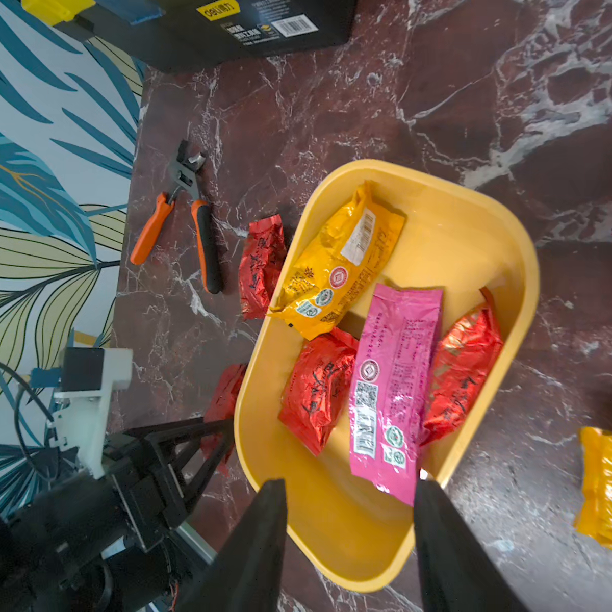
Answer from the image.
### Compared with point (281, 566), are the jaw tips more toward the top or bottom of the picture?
top

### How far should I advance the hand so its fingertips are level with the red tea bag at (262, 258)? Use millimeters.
239 millimeters

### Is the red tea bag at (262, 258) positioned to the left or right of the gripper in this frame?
left

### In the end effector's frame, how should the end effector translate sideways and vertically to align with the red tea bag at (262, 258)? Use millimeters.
left by 81 millimeters, then down by 22 millimeters

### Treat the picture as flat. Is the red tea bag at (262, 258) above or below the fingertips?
above

